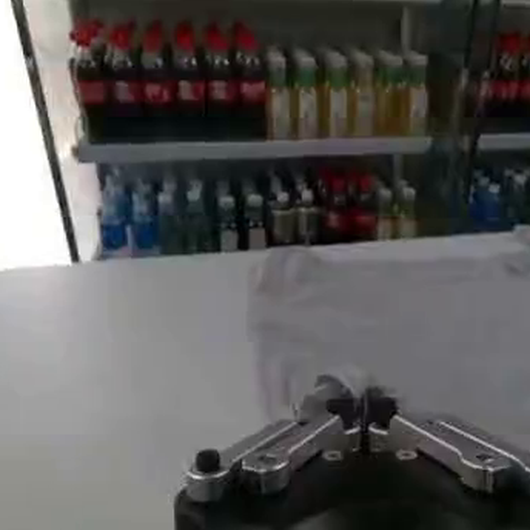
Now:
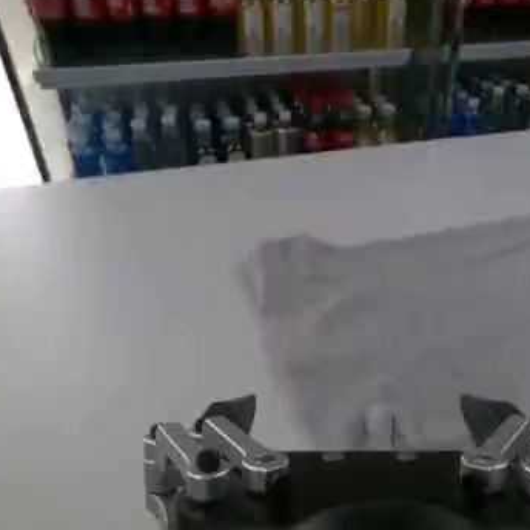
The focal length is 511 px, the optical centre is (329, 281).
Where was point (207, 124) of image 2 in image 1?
[231, 200]
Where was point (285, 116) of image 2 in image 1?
[307, 195]
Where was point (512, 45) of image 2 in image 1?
out of view
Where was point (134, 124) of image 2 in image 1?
[162, 198]
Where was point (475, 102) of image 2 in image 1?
[496, 188]
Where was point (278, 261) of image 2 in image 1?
[260, 361]
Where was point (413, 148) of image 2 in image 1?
[417, 244]
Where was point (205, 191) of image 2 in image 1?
[202, 281]
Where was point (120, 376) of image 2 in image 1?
[76, 483]
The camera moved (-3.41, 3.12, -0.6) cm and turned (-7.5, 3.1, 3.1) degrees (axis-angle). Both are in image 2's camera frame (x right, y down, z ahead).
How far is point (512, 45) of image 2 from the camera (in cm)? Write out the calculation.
In image 1: out of view, so can't triangulate
Depth by eye ≈ 136.7 cm
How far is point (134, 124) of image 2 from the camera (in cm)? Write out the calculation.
In image 1: (162, 198)
Lens distortion: small
Corrected for the turn = (162, 198) rotated by (7.5, -3.1, -3.1) degrees = (119, 136)
Shift in x = 119 − 134 = -15 px
Pixels from centre = 119 − 329 = -210 px
Depth = (focal length × move right − pixels from centre × move ahead) ÷ shift = (511 × (-3.41) − (-210) × (-0.6)) ÷ (-15) = (-1742.51 − 126) ÷ (-15) = -1868.51 ÷ (-15) = 124.6 cm
